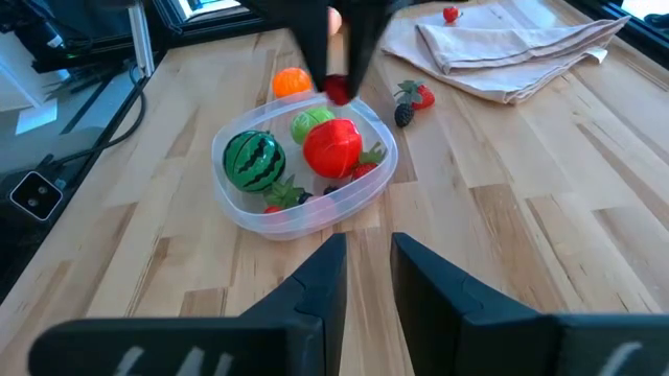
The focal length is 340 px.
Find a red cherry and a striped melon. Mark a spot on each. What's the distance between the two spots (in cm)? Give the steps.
Red cherry: pixel (336, 79), depth ≈ 25.6 cm
Striped melon: pixel (254, 157), depth ≈ 30.4 cm
Offset across the image ≈ 9.1 cm
Depth offset = 30.4 − 25.6 = 4.8 cm
Straight-line distance = √(offset across the image² + depth offset²) = √(9.1² + 4.8²) = 10.3 cm
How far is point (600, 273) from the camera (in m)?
0.24
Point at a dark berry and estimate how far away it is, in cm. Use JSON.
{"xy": [405, 111], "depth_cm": 38.5}
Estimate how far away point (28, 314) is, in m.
0.29
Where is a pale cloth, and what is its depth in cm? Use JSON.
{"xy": [498, 63], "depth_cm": 44.1}
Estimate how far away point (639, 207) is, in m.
0.28
